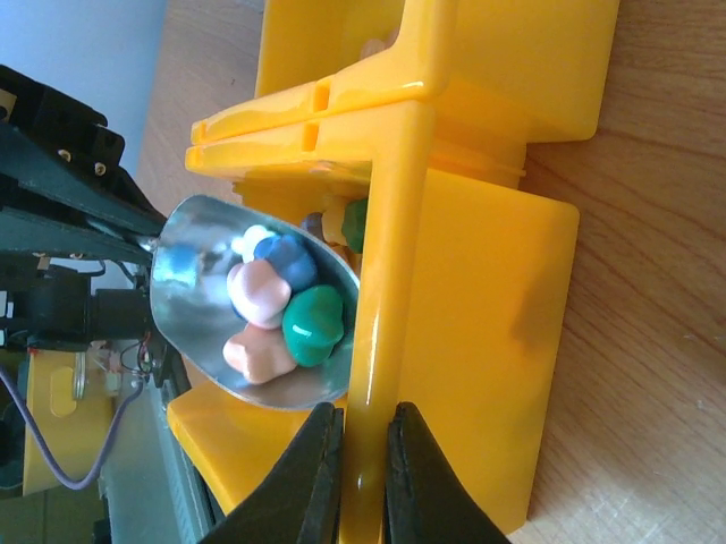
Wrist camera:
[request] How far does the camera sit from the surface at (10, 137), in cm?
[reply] Approximately 18.1 centimetres
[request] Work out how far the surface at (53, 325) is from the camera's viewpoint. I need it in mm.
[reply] Approximately 457 millimetres
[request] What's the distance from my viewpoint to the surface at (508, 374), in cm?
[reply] Approximately 11.8 centimetres
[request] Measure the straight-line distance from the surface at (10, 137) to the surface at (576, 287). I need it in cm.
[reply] Approximately 22.3 centimetres
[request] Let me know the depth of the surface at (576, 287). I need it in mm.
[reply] Approximately 131 millimetres
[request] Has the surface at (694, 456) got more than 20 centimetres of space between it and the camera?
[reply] Nope
